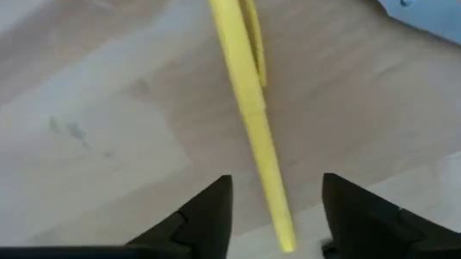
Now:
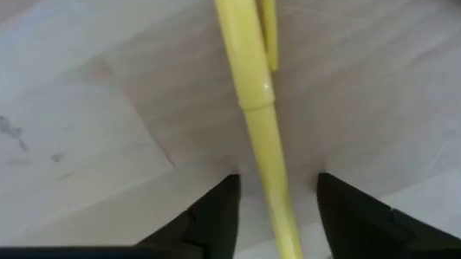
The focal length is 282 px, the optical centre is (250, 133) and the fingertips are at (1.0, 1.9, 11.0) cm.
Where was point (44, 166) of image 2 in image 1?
[98, 158]
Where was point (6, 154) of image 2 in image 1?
[73, 152]
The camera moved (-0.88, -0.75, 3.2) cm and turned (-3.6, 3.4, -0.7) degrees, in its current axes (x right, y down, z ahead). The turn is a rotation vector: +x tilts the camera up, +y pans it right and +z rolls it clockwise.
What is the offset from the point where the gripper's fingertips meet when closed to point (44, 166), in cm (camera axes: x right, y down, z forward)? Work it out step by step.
Match in image 1: (98, 158)
Lens distortion: small
Corrected for the turn = (98, 158) rotated by (3.6, -3.4, 0.7) degrees = (76, 139)
Parallax in x = 76 - 44 = 32 px
Pixels from centre = 76 - 250 = -174 px
Depth = (focal length · move right - pixels from centre · move ahead) / parallax = (282 · (-0.88) - (-174) · 3.2) / 32 = (-248.16 - (-556.8)) / 32 = 308.64 / 32 = 9.6 cm
Right of the camera = (x - centre x) · depth / focal length = (44 - 250) · 9.6 / 282 = -7.0 cm
Down from the camera = (y - centre y) · depth / focal length = (166 - 133) · 9.6 / 282 = 1.1 cm
From the fingertips = (right, down, depth) - fingertips = (-7.0, 1.1, 9.6) - (1.0, 1.9, 11.0) = (-8.0, -0.8, -1.4) cm
If I closed now, would that point be between the fingertips? no
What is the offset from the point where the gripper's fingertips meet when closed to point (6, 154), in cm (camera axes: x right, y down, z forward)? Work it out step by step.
Match in image 1: (73, 152)
Lens distortion: small
Corrected for the turn = (73, 152) rotated by (3.6, -3.4, 0.7) degrees = (49, 132)
Parallax in x = 49 - 6 = 43 px
Pixels from centre = 49 - 250 = -201 px
Depth = (focal length · move right - pixels from centre · move ahead) / parallax = (282 · (-0.88) - (-201) · 3.2) / 43 = (-248.16 - (-643.2)) / 43 = 395.04 / 43 = 9.2 cm
Right of the camera = (x - centre x) · depth / focal length = (6 - 250) · 9.2 / 282 = -8.0 cm
Down from the camera = (y - centre y) · depth / focal length = (154 - 133) · 9.2 / 282 = 0.7 cm
From the fingertips = (right, down, depth) - fingertips = (-8.0, 0.7, 9.2) - (1.0, 1.9, 11.0) = (-9.0, -1.2, -1.8) cm
If I closed now, would that point be between the fingertips? no
